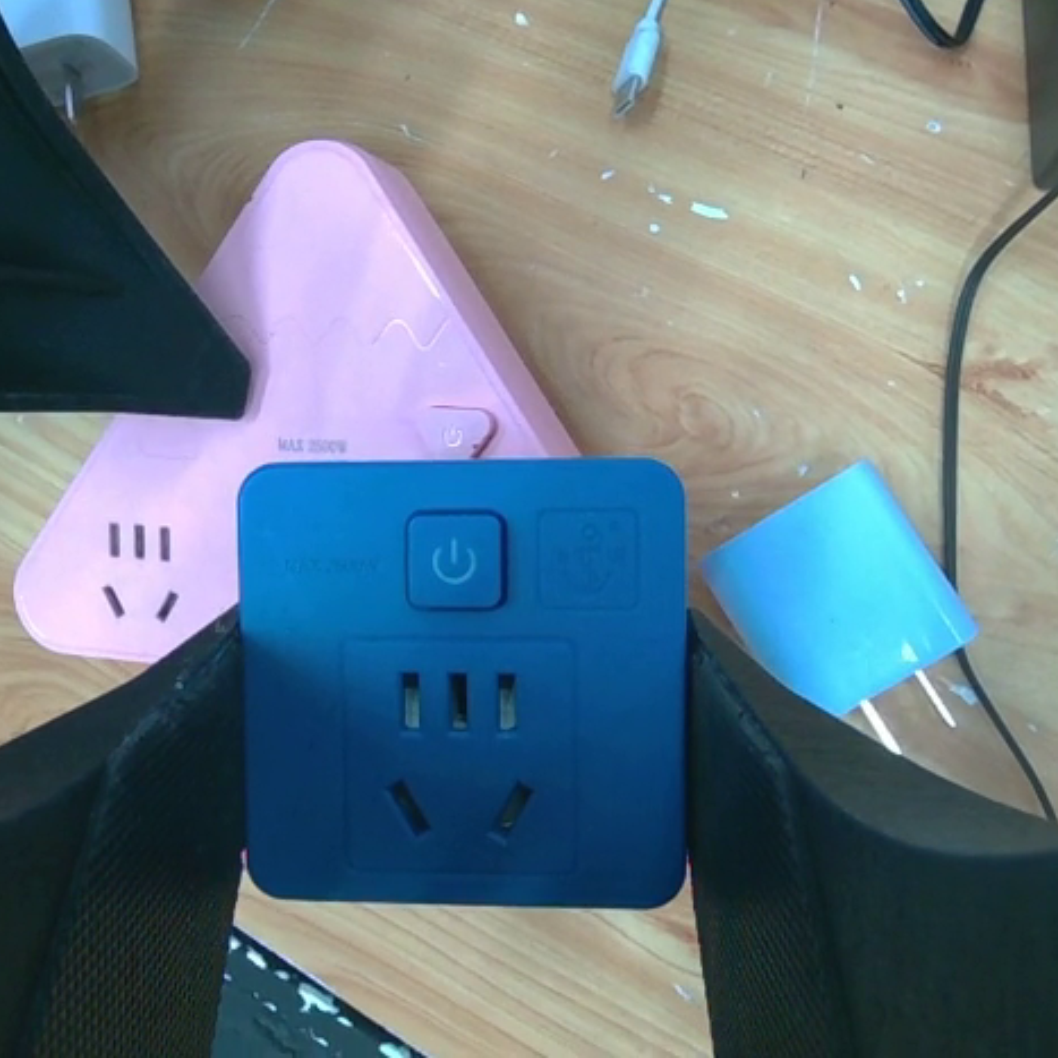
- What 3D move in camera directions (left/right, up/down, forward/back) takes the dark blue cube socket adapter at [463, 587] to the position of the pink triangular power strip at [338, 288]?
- Left: 30 mm, up: 56 mm, forward: 80 mm.
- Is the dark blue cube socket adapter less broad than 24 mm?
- Nope.
